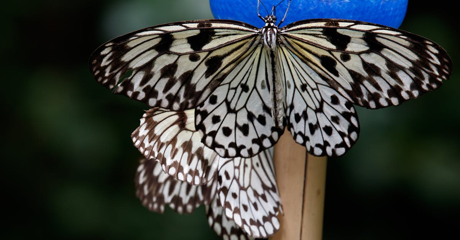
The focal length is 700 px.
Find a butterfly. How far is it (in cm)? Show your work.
Position in the image: (209, 176)
Endpoints: (132, 135), (278, 222)
Size in pixels = √((278 − 132)² + (222 − 135)²) = 170 px
Actual size ≈ 5.7 cm
Depth = focal length × actual size / size in pixels = 700 × 5.7 / 170 = 23.5 cm
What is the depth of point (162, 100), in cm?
20.1
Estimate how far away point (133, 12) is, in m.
0.330
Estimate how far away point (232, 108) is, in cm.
20.9
